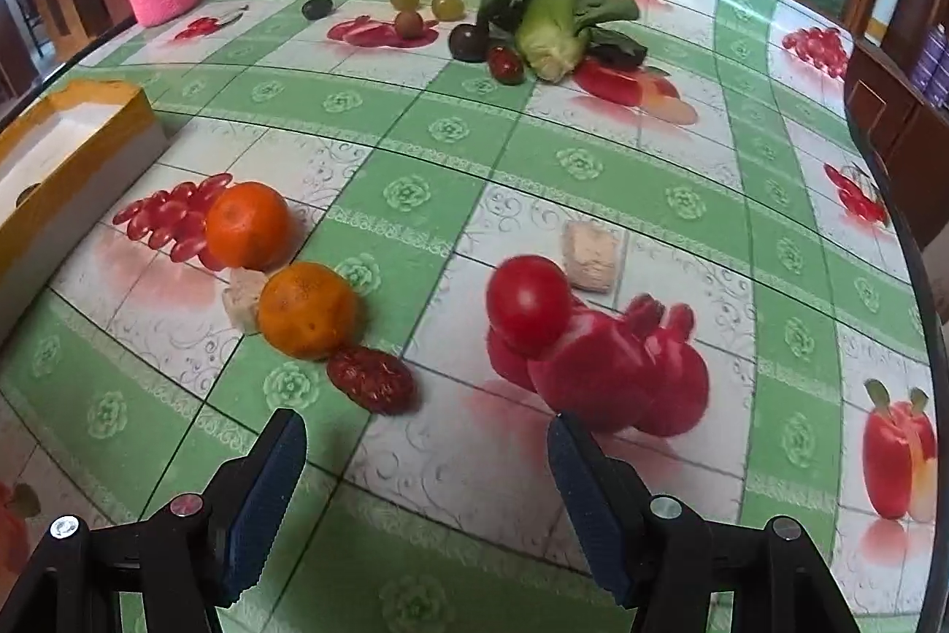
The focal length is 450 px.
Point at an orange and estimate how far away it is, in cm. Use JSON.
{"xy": [306, 315], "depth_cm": 13.2}
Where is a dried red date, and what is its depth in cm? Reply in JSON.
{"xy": [371, 377], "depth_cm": 13.3}
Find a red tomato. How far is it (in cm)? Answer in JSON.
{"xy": [529, 295], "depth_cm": 13.6}
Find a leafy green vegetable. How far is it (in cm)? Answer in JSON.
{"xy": [566, 1], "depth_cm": 22.7}
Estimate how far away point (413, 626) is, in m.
0.10
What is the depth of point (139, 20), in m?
0.36
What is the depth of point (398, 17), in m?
0.27
